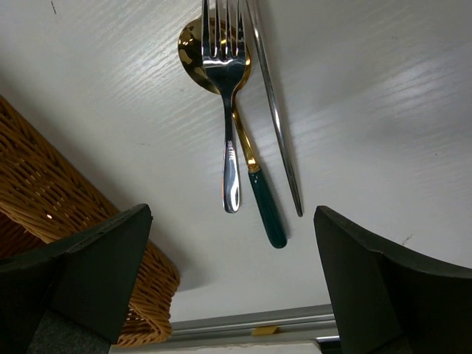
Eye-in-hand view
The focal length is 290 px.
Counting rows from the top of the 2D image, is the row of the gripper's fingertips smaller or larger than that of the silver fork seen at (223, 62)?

The row number is larger for the gripper's fingertips.

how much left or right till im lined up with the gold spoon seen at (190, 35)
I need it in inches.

My estimate is 0.9 inches left.

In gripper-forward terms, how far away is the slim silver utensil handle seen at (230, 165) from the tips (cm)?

Roughly 6.2 centimeters ahead of the tips.

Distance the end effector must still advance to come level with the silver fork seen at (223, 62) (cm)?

Still 6.7 centimeters.

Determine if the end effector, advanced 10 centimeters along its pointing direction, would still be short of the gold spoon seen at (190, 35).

no

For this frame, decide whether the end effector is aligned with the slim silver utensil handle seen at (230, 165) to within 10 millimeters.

no

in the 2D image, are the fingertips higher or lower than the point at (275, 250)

The fingertips are higher in the 2D image.

